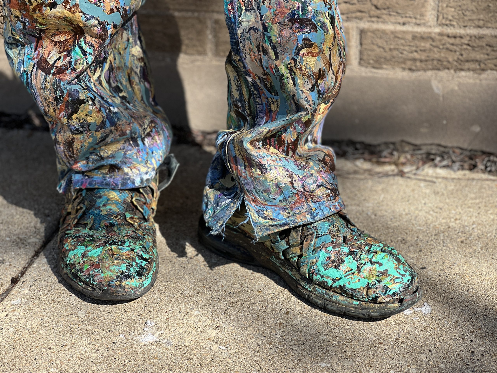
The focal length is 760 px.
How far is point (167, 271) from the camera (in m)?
0.955
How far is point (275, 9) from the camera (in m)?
0.815
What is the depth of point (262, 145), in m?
0.879
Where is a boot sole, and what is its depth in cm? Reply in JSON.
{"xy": [295, 280], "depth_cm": 90.5}
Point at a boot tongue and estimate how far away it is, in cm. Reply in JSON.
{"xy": [106, 205], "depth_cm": 95.7}
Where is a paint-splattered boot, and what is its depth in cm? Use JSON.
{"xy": [325, 263], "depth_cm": 88.1}
